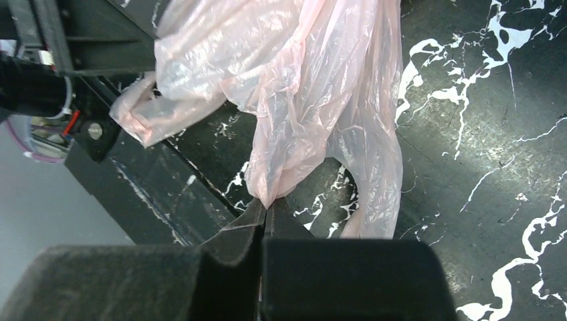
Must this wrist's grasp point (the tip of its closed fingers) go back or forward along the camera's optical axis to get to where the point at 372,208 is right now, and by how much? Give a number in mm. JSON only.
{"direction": "forward", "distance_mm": 69}

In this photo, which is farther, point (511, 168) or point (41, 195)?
point (41, 195)

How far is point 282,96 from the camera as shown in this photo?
0.452 ft

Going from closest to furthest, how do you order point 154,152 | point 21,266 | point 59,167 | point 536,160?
point 536,160 < point 154,152 < point 59,167 < point 21,266

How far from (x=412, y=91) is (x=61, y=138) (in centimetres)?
42.1

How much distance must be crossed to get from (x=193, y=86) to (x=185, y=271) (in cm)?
23.6

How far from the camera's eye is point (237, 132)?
27.9 centimetres

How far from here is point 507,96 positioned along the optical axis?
199 mm

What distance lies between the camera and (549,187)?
0.633ft

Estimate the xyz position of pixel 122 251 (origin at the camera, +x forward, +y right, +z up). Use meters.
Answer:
(0.033, -0.019, -0.010)

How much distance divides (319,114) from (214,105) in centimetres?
15.7

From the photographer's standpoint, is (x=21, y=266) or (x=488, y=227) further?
(x=21, y=266)

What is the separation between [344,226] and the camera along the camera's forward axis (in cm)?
24.6

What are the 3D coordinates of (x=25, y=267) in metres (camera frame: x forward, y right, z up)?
(0.421, -0.379, -0.153)

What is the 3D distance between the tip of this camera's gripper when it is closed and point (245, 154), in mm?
133

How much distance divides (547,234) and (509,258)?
2.8 centimetres

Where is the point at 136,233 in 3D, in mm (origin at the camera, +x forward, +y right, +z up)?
(334, -172, -81)

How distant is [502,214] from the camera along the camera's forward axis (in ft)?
0.668

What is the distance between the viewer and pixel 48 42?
0.188 metres

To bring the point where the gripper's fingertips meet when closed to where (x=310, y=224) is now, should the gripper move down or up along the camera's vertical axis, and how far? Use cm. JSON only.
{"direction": "down", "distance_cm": 3.6}

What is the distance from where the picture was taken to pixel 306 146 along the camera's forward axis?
143 mm

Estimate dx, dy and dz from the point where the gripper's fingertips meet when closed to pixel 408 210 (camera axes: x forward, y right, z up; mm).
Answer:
(77, 105, -20)

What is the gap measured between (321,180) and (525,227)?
0.485ft

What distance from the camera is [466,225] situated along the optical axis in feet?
0.697

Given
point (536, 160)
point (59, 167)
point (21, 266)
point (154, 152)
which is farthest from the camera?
point (21, 266)

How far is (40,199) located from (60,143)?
0.301ft
